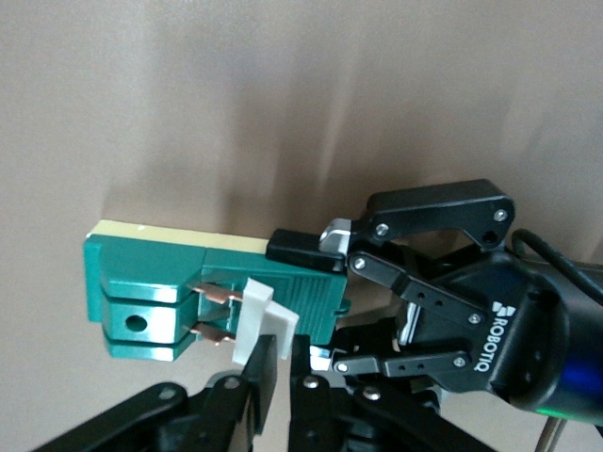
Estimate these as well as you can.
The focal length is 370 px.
Operator: Tell me the distance between the camera and the spot at pixel (94, 27). I need it in millimeters. Just the number.
Robot: 140
Operator: Depth of the small white block at (262, 316) from the viewer in millimeters? Just the number.
Robot: 156
Operator: Depth reading at the spot at pixel (566, 163) in millimeters? Just the number.
Robot: 188
Operator: From this vantage point, how far off is the spot at pixel (301, 213) in millimeters? Just the number.
Robot: 184
Operator: Which one's nearer, the spot at pixel (68, 169) or the spot at pixel (179, 375)?
Robot: spot at pixel (68, 169)
Operator: Looking at this photo, what's the depth of the spot at pixel (489, 378) in millimeters? Just the number.
Robot: 176
Operator: What is the true 3D distance from the spot at pixel (335, 294) to the small white block at (262, 316) in millimeters? Just the number.
Robot: 39
